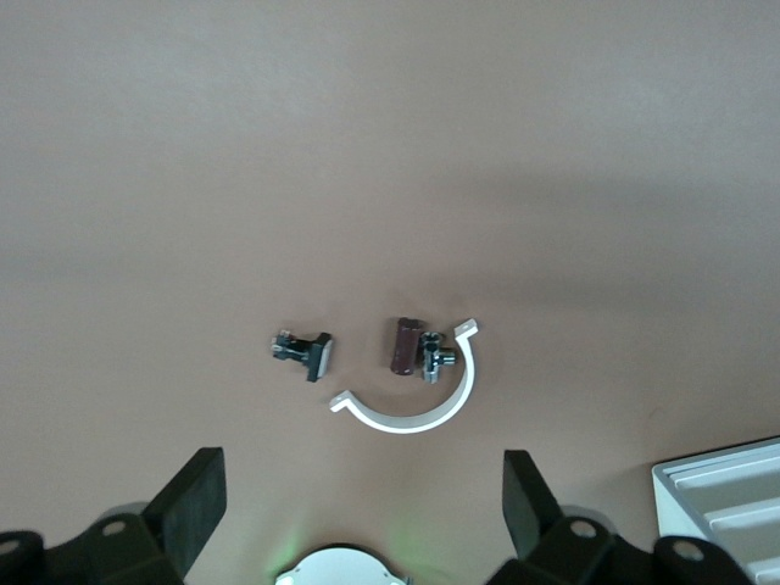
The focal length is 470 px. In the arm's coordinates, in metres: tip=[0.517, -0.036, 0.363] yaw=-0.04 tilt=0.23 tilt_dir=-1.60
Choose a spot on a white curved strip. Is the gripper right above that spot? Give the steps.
White curved strip: at (402, 425)
Spot straight below the gripper: (383, 248)
Error right in the picture ≈ 0.019 m
Error up in the picture ≈ -0.221 m
Picture right, in the arm's axes = (cos(yaw), sin(yaw)) = (cos(-0.04), sin(-0.04)) = (0.999, -0.040)
Picture up, in the arm's axes = (-sin(yaw), cos(yaw)) = (0.040, 0.999)
Move = error right × picture right + error up × picture up = 0.019 × (0.999, -0.040) + (-0.221) × (0.040, 0.999) = (0.010, -0.222) m
New position = tip + move = (0.517, -0.036) + (0.010, -0.222) = (0.527, -0.258) m
Distance to move = √(0.010² + (-0.222)²) = 0.222 m
Lined up (within 0.02 m)? 0.222 ≥ 0.02, so no
